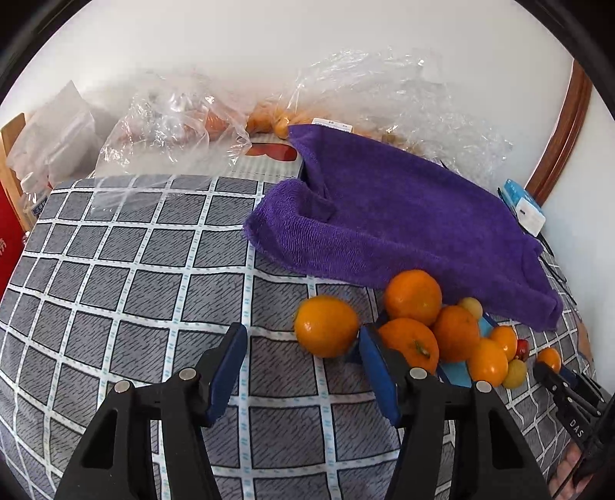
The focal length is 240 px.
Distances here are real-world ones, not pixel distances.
how far is it the spot at (137,115) to the spot at (237,424) -> 30.8 cm
Which is closer to the camera if you compare the spot at (413,191) and the spot at (237,424)? -> the spot at (237,424)
Depth to the spot at (253,345), please. -> 11.9 cm
Is the spot at (469,135) or is the spot at (137,115) the farther one from the camera? -> the spot at (469,135)
What's the camera depth reading for the spot at (261,85)? -> 30.9 cm
I'd like the distance from the camera to the spot at (157,126). -> 18.9 cm
Determine the distance from the spot at (253,345) to the spot at (469,135). -> 45.9 cm
